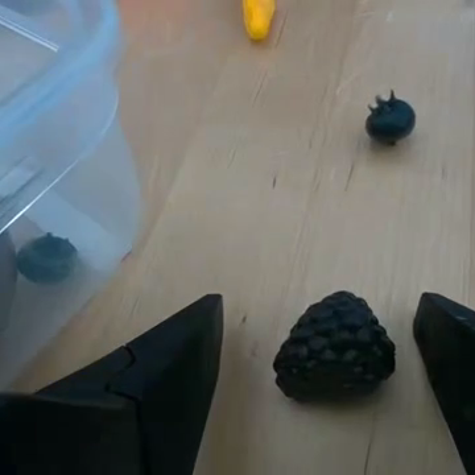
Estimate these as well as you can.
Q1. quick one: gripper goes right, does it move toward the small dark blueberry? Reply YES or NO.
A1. YES.

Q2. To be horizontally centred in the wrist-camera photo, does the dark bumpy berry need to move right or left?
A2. Left.

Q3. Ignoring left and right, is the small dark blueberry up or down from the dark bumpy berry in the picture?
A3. Up.

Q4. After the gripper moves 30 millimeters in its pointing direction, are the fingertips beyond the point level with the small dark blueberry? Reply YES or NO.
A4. NO.

